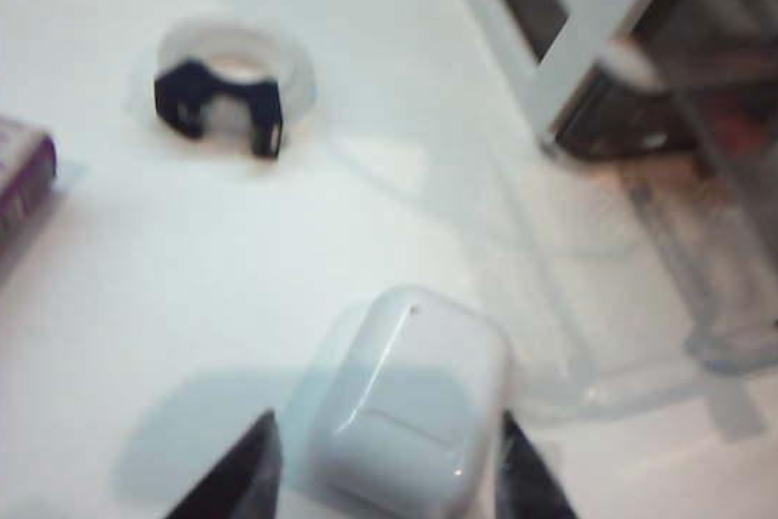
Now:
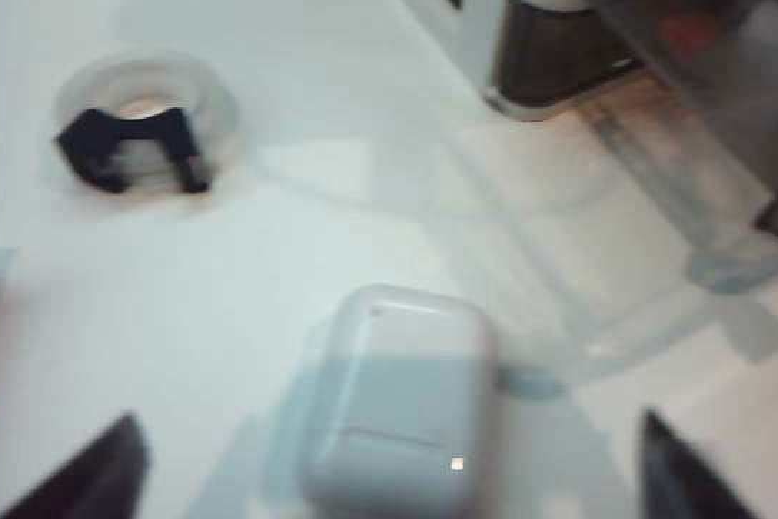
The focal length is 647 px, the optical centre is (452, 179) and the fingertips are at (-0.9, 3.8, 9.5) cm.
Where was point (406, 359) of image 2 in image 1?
[433, 359]
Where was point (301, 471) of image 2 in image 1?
[317, 437]
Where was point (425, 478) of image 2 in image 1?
[429, 471]
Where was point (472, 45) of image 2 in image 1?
[544, 93]
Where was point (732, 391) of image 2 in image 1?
[704, 462]
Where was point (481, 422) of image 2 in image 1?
[488, 433]
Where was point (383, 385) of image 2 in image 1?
[410, 378]
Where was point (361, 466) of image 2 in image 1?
[375, 446]
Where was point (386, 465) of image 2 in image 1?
[399, 451]
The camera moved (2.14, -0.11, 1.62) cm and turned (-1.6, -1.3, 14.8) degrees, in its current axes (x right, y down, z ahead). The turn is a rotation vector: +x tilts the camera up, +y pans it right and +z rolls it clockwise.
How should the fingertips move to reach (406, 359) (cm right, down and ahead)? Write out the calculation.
In image 1: (433, 359)
Lens distortion: small
Without the rotation = (433, 359) rotated by (1.6, 1.3, -14.8) degrees = (492, 337)
Parallax in x = 492 - 406 = 86 px
Pixels from centre = 492 - 452 = 40 px
Depth = (focal length * move right - pixels from centre * move ahead) / parallax = (647 * 2.14 - 40 * 1.62) / 86 = (1384.58 - 64.8) / 86 = 1319.78 / 86 = 15.3 cm
Right of the camera = (x - centre x) * depth / focal length = (406 - 452) * 15.3 / 647 = -1.1 cm
Down from the camera = (y - centre y) * depth / focal length = (359 - 179) * 15.3 / 647 = 4.3 cm
From the fingertips = (right, down, depth) - fingertips = (-1.1, 4.3, 15.3) - (-0.9, 3.8, 9.5) = (-0.2, 0.5, 5.8) cm
Between the fingers? no
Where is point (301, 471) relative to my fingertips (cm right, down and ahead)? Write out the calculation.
In image 1: (317, 437)
Lens distortion: small
Without the rotation = (317, 437) rotated by (1.6, 1.3, -14.8) degrees = (400, 439)
Parallax in x = 400 - 301 = 99 px
Pixels from centre = 400 - 452 = -52 px
Depth = (focal length * move right - pixels from centre * move ahead) / parallax = (647 * 2.14 - (-52) * 1.62) / 99 = (1384.58 - (-84.24)) / 99 = 1468.82 / 99 = 14.8 cm
Right of the camera = (x - centre x) * depth / focal length = (301 - 452) * 14.8 / 647 = -3.5 cm
Down from the camera = (y - centre y) * depth / focal length = (471 - 179) * 14.8 / 647 = 6.7 cm
From the fingertips = (right, down, depth) - fingertips = (-3.5, 6.7, 14.8) - (-0.9, 3.8, 9.5) = (-2.6, 2.9, 5.3) cm
Between the fingers? no
